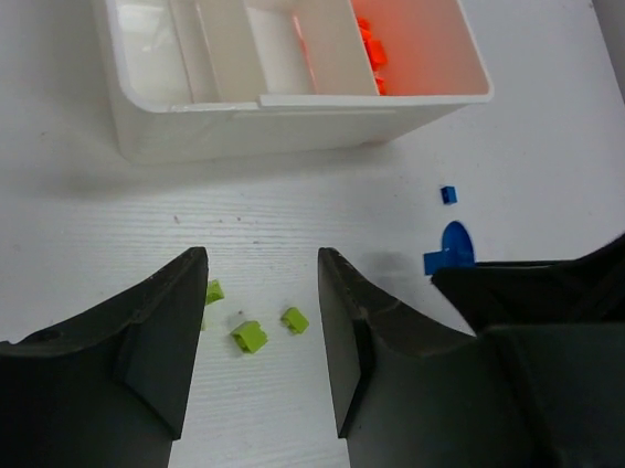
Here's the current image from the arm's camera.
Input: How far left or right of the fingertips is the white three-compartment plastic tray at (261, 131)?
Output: 0.8 cm to the left
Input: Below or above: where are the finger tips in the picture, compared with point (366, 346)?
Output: above
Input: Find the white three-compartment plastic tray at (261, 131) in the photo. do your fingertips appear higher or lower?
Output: lower
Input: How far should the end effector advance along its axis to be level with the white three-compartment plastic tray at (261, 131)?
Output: 11.3 cm
